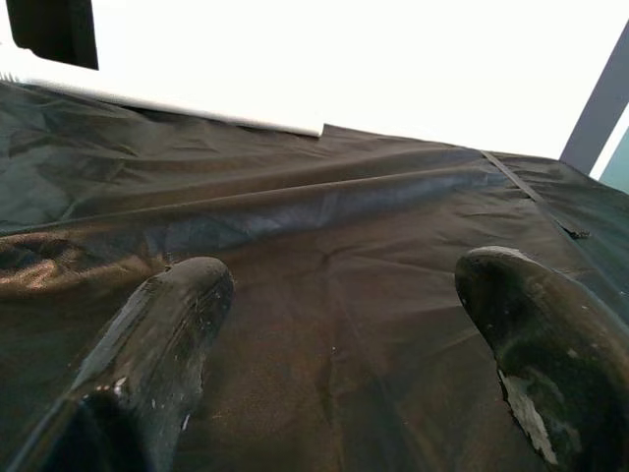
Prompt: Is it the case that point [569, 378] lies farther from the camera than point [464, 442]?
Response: No

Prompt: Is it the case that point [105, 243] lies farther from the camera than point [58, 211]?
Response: No

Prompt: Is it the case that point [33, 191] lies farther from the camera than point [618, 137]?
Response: No

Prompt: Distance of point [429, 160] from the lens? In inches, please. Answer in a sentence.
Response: The estimated depth of point [429, 160] from the camera is 20.6 inches.

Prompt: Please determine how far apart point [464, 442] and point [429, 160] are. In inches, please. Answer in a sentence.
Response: A string stretched from point [464, 442] to point [429, 160] would measure 16.8 inches.

